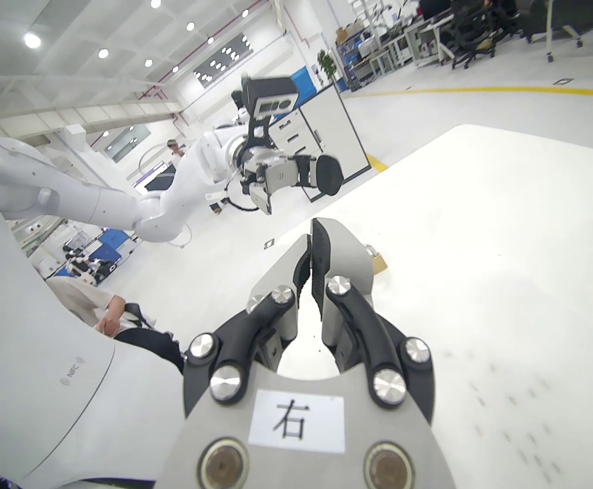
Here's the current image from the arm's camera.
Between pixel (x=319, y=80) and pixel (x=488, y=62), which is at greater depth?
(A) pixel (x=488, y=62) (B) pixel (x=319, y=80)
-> B
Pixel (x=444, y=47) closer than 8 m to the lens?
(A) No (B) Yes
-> B
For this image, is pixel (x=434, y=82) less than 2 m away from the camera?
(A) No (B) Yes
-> A
